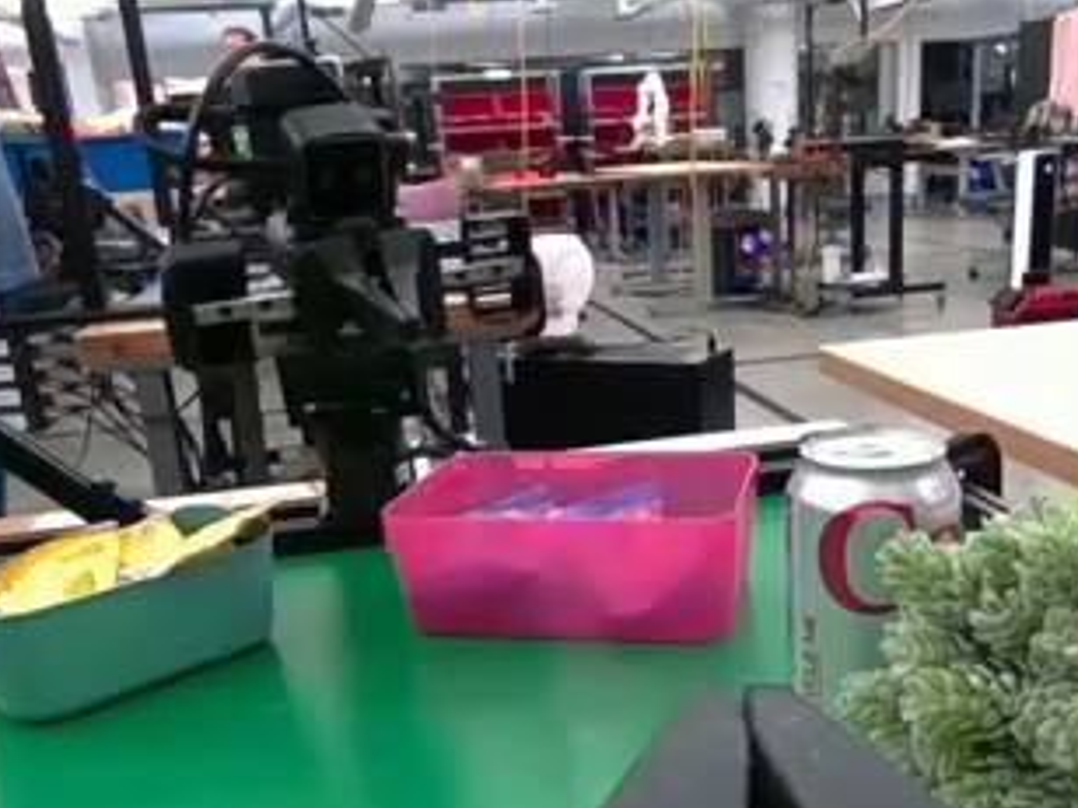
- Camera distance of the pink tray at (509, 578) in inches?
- 23.1 inches
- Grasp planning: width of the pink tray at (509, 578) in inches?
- 7.3 inches
